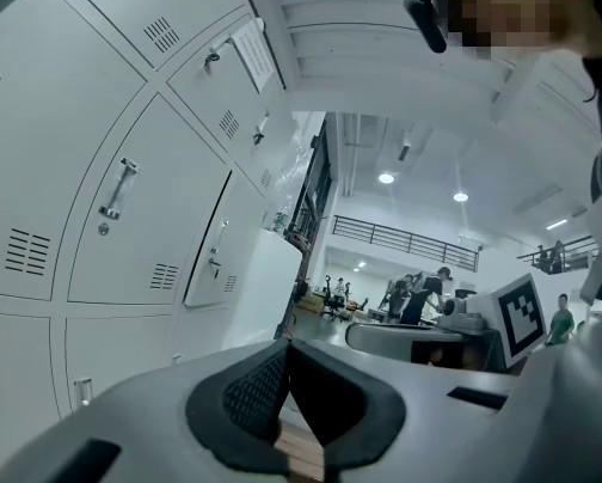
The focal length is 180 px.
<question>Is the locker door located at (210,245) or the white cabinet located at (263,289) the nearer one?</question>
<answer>The locker door.</answer>
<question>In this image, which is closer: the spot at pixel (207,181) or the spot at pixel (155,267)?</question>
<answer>The spot at pixel (155,267).</answer>
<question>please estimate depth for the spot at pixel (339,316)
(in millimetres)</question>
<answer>About 4703 millimeters.</answer>
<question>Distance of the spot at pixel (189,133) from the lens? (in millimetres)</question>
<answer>About 340 millimeters.</answer>
